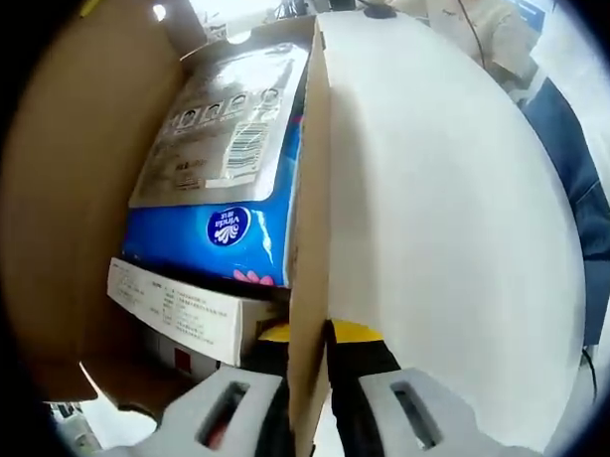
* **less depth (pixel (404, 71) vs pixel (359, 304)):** Pixel (359, 304).
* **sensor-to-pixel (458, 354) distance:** 9.4 cm.
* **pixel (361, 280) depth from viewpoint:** 12.8 cm.
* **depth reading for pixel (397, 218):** 13.5 cm.
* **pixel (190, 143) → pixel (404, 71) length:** 25.8 cm.
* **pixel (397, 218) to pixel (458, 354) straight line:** 10.9 cm.
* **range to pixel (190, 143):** 11.5 cm.
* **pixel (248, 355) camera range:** 7.2 cm.
